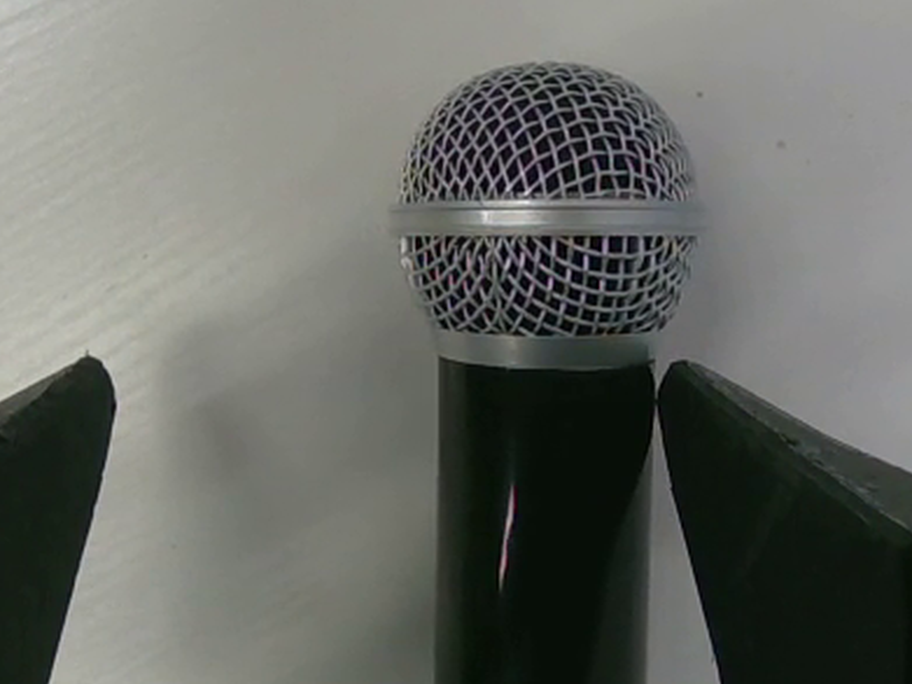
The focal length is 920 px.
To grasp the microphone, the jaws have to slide right.
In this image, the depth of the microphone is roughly 4.9 inches.
